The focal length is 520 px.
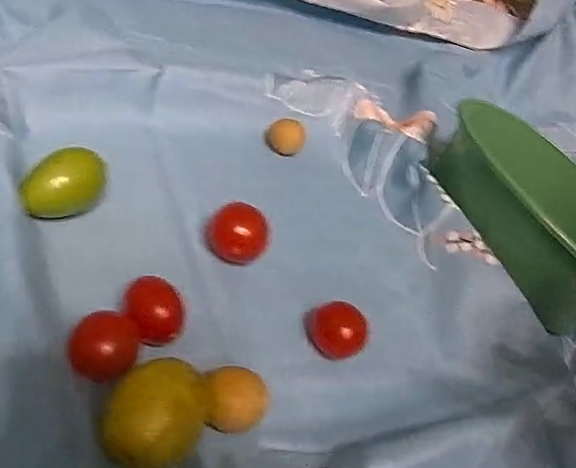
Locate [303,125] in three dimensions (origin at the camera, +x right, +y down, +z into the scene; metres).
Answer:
(0.014, -0.083, 0.394)

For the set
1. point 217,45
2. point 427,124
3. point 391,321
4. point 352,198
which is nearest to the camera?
point 391,321

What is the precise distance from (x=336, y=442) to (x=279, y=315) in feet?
0.227

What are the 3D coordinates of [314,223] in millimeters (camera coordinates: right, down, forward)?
(17, -7, 322)

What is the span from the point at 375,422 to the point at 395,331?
0.064 m

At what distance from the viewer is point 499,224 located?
325mm

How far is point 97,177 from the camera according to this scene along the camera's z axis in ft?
0.792

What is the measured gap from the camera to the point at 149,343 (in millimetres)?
203

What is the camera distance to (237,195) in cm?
31.1

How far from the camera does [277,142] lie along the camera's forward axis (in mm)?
361

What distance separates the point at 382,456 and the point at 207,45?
1.290 ft

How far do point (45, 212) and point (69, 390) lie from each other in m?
0.095

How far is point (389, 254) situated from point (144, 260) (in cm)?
16.1

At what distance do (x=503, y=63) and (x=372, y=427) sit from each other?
0.751 metres

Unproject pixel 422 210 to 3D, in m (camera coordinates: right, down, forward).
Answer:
(0.095, -0.019, 0.356)

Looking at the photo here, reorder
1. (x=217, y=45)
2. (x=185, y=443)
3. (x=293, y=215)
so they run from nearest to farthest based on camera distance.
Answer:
(x=185, y=443) → (x=293, y=215) → (x=217, y=45)

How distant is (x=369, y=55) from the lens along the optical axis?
2.066 ft

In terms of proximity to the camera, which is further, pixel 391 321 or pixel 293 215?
pixel 293 215

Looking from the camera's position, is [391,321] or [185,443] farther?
[391,321]

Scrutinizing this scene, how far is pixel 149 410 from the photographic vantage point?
0.156 meters

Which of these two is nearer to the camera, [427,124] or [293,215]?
[293,215]

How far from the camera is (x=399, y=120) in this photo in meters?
0.496

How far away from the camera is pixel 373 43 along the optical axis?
2.228ft
